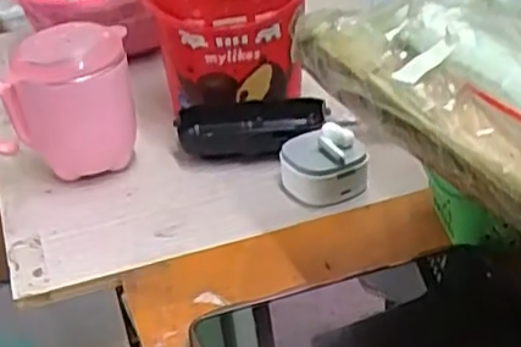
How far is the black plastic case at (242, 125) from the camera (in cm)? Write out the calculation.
Edge pixels: (176, 132), (325, 121)
Physical size ≈ 11.4 cm
Apparent size = sqrt((325 - 176)^2 + (132 - 121)^2) = 149 px
Focal length ≈ 730 px
Distance from the camera = focal length * physical size / apparent size = 730 * 11.4 / 149 = 55.9 cm
